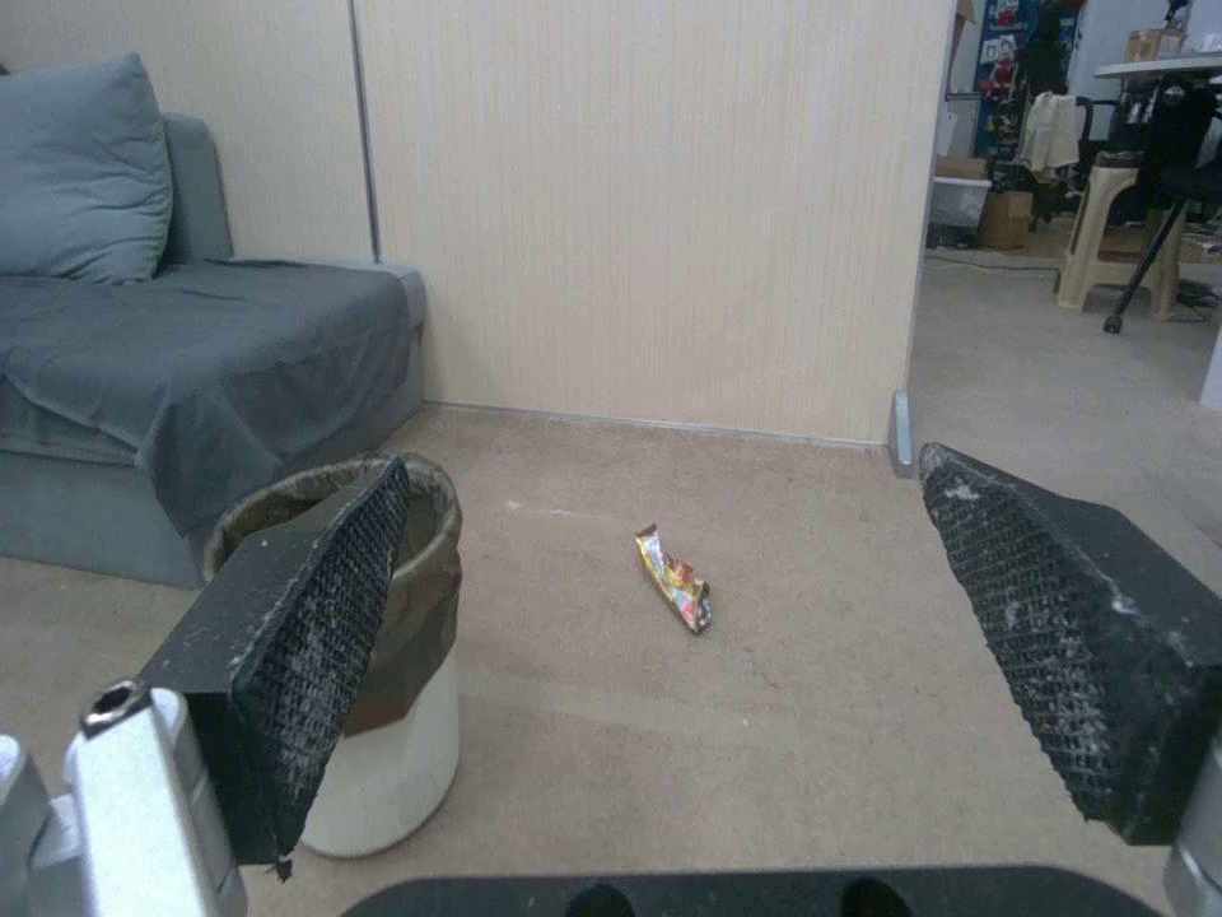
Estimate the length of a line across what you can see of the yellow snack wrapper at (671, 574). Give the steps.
Actual size ≈ 19.1 cm
Edge pixels: (635, 532), (710, 621)
Size in pixels = √((710 − 635)² + (621 − 532)²) = 116 px
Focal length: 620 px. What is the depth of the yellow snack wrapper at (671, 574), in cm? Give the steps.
Distance = focal length × actual size ÷ size in pixels = 620 × 19.1 ÷ 116 = 102.1 cm
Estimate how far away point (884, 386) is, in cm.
146.1
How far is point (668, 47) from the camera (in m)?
1.337
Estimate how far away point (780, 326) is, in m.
1.469
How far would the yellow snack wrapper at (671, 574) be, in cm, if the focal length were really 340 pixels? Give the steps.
Distance = focal length × actual size ÷ size in pixels = 340 × 19.1 ÷ 116 = 56.0 cm
